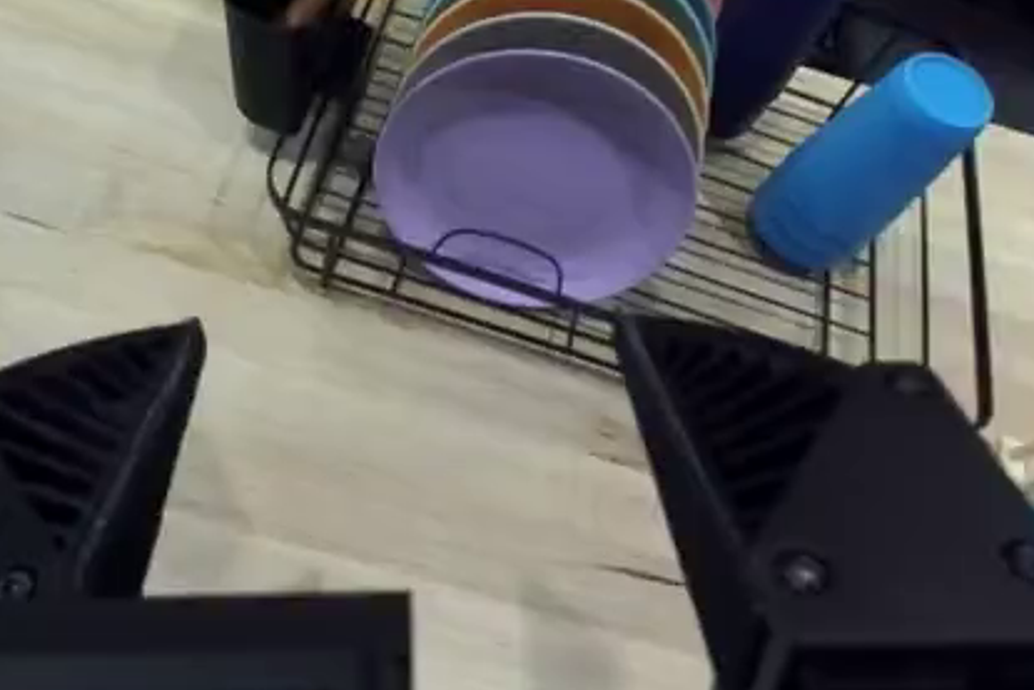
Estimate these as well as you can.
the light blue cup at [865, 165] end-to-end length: 15.4 centimetres
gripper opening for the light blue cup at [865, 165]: 6.3 centimetres
